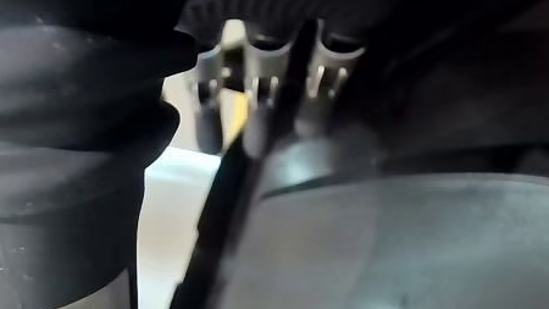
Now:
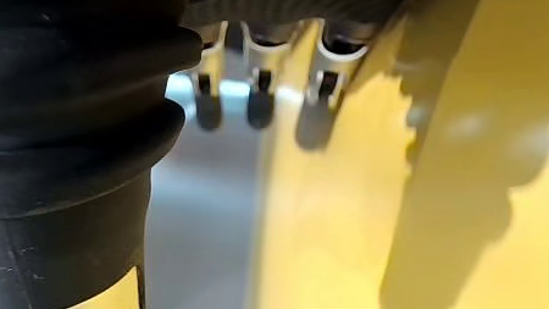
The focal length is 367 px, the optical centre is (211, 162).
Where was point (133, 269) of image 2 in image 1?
on the gripper
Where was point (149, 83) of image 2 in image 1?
on the gripper
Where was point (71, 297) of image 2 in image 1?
on the gripper
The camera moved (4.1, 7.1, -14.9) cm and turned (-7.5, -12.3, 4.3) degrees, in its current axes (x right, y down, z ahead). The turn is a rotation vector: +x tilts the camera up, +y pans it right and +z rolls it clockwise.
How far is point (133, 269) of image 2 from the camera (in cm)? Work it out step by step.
Match in image 1: it moves with the camera, so can't triangulate
Depth by eye ~ 8.1 cm
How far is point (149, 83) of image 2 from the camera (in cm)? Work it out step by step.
Match in image 1: it moves with the camera, so can't triangulate
Depth by eye ~ 6.2 cm
